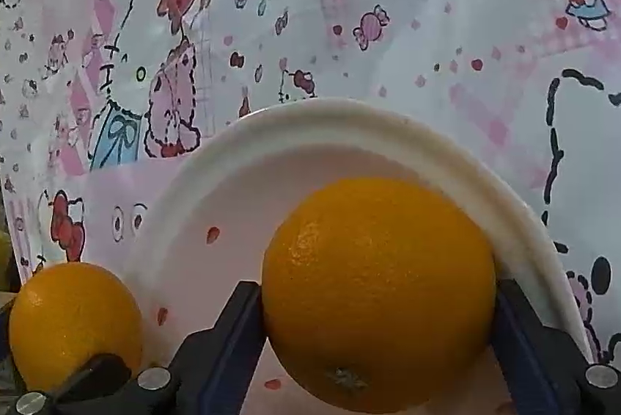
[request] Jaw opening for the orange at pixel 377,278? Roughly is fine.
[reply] approximately 56 millimeters
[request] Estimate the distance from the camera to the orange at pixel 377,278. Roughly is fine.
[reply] approximately 96 millimeters
